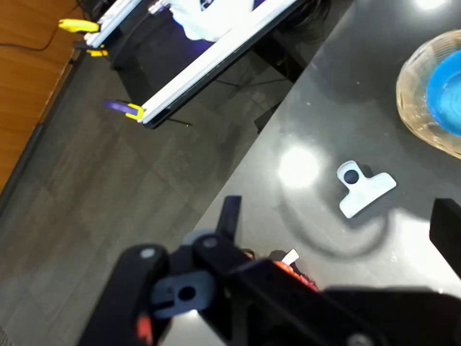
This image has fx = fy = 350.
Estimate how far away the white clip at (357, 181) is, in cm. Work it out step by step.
Physical size ≈ 7.3 cm
Edge pixels: (344, 162), (372, 202)
Size in the image = √((372 − 344)² + (202 − 162)²) = 49 px
Depth = focal length × physical size / size in the image = 350 × 7.3 / 49 = 52.1 cm
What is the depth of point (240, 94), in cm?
165.6
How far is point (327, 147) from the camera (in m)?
0.57
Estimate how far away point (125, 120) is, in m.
1.94
